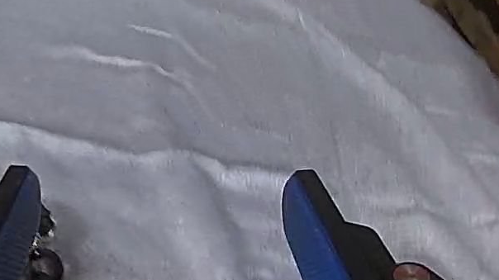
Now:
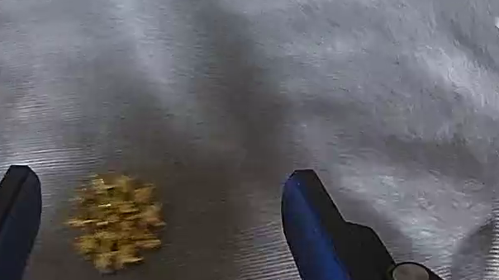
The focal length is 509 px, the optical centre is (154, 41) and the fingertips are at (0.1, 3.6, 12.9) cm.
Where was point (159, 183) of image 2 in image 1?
out of view
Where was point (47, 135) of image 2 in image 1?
[109, 268]
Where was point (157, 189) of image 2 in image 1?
out of view
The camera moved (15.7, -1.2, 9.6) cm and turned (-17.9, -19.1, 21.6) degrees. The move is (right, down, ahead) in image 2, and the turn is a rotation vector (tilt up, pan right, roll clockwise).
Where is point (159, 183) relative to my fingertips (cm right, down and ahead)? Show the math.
Match in image 1: out of view, so can't triangulate
Depth ≈ 18.4 cm
Right of the camera ≈ 0.2 cm
Down from the camera ≈ 5.3 cm
From the fingertips = (right, down, depth) − fingertips = (0.2, 5.3, 18.4) − (0.1, 3.6, 12.9) = (0.1, 1.7, 5.5) cm
Would the fingertips close on that exact spot? no
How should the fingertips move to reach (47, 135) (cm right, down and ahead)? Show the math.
Match in image 1: (109, 268)
Lens distortion: significant, but it mostly cancels in the depth
With the camera's turn undone = (109, 268) rotated by (17.9, 19.1, -21.6) degrees = (331, 73)
Disparity in x = 331 − 47 = 284 px
Pixels from centre = 331 − 154 = 177 px
Depth = (focal length × move right − pixels from centre × move ahead) / disparity = (509 × 15.7 − 177 × 9.6) / 284 = (7991.3 − 1699.2) / 284 = 6292.1 / 284 = 22.2 cm
Right of the camera ≈ -4.8 cm
Down from the camera ≈ 4.2 cm
From the fingertips = (right, down, depth) − fingertips = (-4.8, 4.2, 22.2) − (0.1, 3.6, 12.9) = (-4.9, 0.6, 9.3) cm
Would the fingertips close on that exact spot? no
